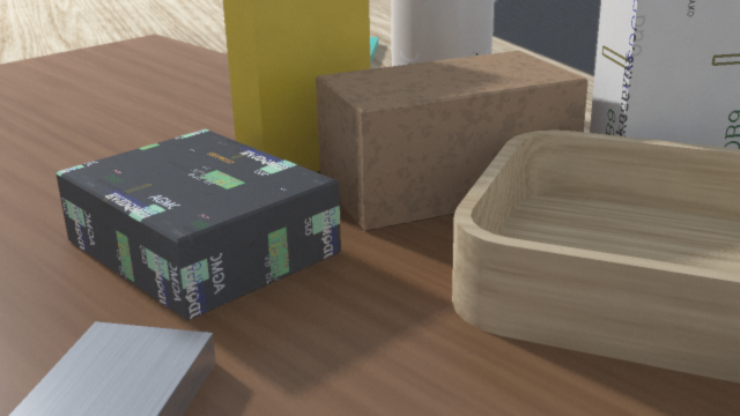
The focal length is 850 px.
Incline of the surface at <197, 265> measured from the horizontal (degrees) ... 90
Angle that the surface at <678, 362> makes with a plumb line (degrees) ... 0
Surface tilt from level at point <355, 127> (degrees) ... 90
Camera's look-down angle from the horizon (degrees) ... 24
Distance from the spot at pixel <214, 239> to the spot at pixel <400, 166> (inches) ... 3
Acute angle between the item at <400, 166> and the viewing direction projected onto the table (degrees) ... 69
